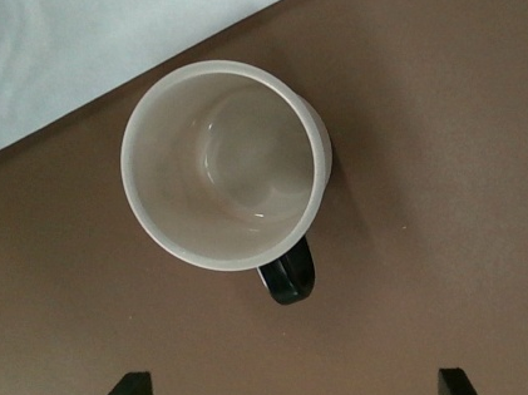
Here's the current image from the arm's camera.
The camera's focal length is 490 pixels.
In the camera's view, shifting the gripper which way, left or right, would widen the sideways gap to the cup? Return JSON.
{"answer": "right"}

If the gripper moved sideways into the cup, which side of the gripper, left or right, would lead into the contact, as the camera sees it? Return JSON.
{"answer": "left"}

